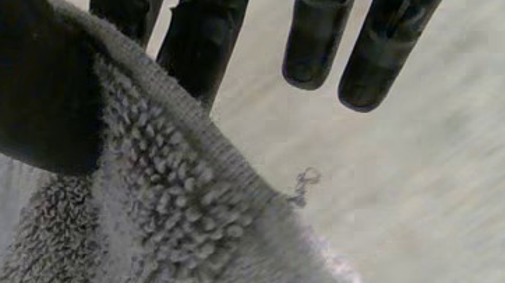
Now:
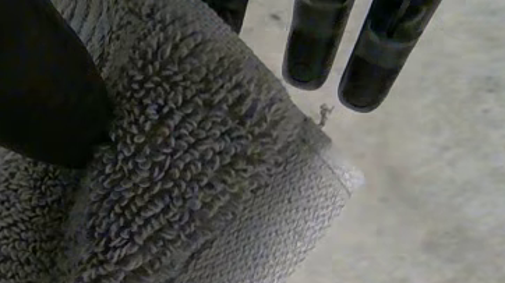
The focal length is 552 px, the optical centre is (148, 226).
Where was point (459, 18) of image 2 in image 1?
[386, 234]
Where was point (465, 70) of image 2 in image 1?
[394, 276]
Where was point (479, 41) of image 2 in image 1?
[403, 253]
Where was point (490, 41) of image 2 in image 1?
[412, 254]
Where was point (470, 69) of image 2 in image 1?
[398, 275]
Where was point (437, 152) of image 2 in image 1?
out of view
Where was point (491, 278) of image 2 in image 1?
out of view
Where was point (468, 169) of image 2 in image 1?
out of view
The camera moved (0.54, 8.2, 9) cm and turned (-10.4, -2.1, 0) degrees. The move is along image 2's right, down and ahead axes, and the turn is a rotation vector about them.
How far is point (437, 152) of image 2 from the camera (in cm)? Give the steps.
Match in image 1: out of view, so can't triangulate
Depth ≈ 46.9 cm
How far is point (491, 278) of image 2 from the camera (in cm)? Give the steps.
Match in image 1: out of view, so can't triangulate
Depth ≈ 45.6 cm
